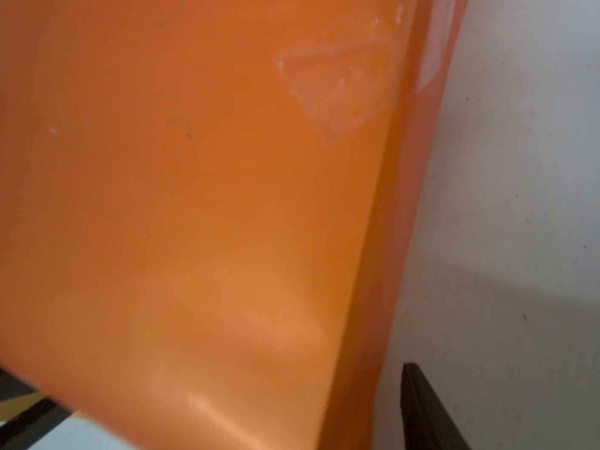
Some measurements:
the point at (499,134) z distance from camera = 4 inches
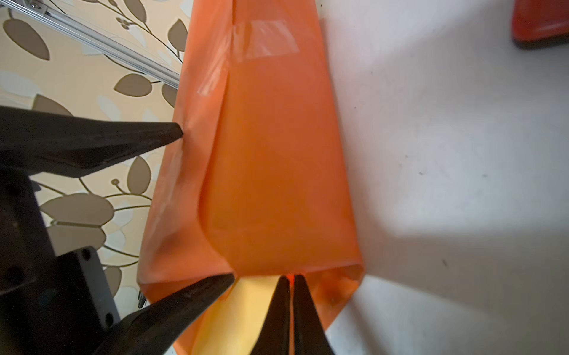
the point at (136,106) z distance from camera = 25 inches
